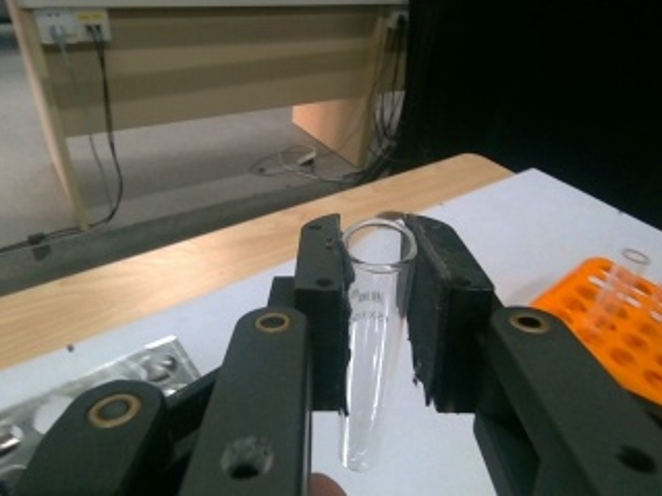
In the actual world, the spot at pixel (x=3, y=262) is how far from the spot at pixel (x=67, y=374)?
134.3 cm.
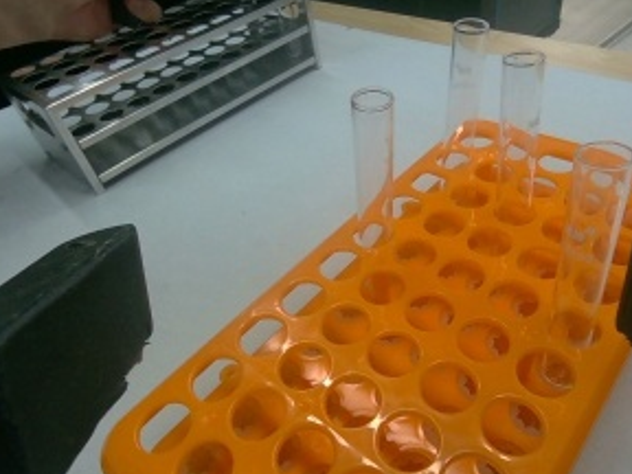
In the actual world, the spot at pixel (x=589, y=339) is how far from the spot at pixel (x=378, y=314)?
7.2 cm.
